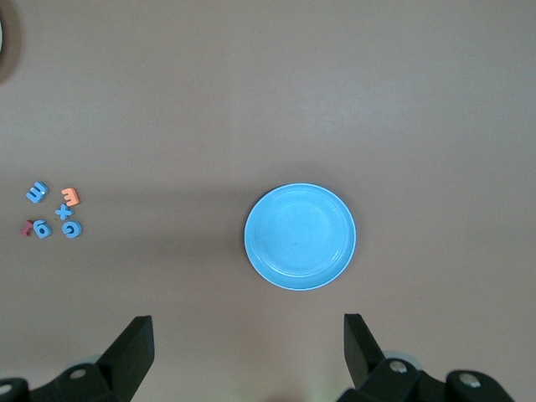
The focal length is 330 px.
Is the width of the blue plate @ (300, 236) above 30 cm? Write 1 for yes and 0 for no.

0

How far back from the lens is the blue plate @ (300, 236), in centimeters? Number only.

59.5

